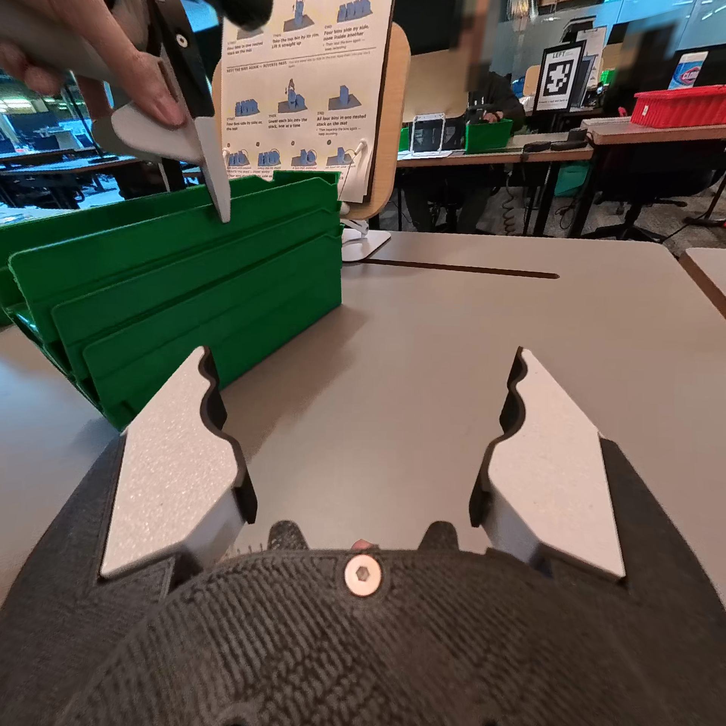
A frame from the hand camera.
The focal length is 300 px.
Query: Any idea how far the wooden board at 395,121 is from the table at 452,353 (metres)?
Result: 0.330 metres
Query: Estimate the true distance between the nested green bins at 177,294 and the point at 138,220. Use metres.
Result: 0.103 metres
Query: Give the depth of the point at 703,628 relative to the camera. Use metres.
Result: 0.047 metres
Query: From this vantage point, how far off is the point at 612,122 (metres)?
Result: 1.475 metres
Query: Depth estimate for the nested green bins at 177,294, please. Use metres.
Result: 0.236 metres
Query: Between the table at 452,353 and the wooden board at 395,121, which is nearer the lens?
Result: The table
Query: What's the camera's distance to the point at 287,491 (metres)?
Result: 0.218 metres
